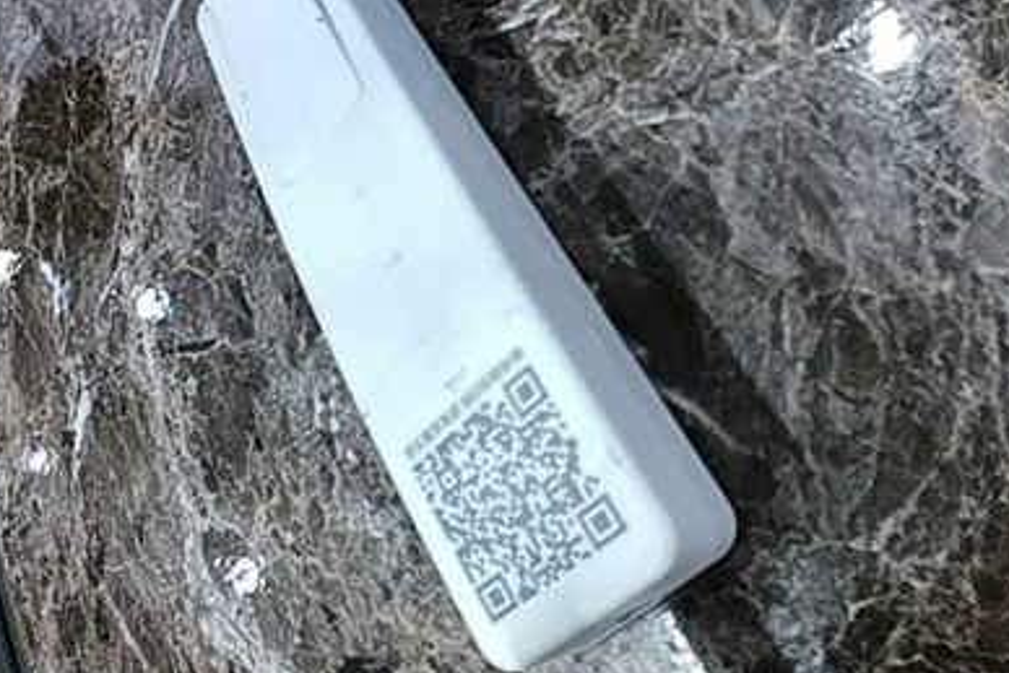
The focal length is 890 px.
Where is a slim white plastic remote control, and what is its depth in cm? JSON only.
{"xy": [560, 500], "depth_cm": 10.7}
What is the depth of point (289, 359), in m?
0.173
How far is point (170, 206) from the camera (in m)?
0.208
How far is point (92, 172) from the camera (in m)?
0.240
